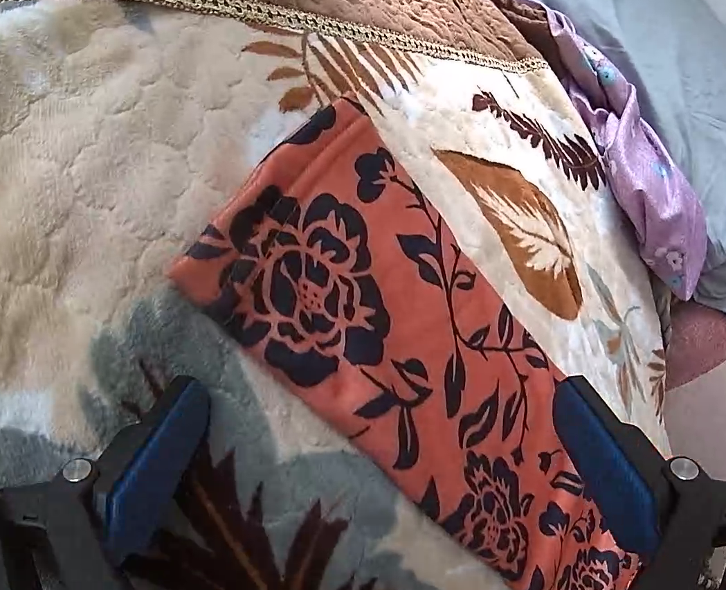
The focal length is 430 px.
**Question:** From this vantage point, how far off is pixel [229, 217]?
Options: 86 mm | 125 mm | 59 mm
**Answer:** 125 mm

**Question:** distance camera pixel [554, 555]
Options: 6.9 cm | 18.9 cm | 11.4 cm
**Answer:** 18.9 cm

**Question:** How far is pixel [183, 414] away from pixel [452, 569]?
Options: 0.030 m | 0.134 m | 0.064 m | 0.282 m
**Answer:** 0.134 m

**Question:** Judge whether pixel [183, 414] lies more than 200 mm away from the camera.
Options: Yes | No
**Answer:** No

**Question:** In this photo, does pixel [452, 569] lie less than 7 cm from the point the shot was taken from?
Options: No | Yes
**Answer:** No

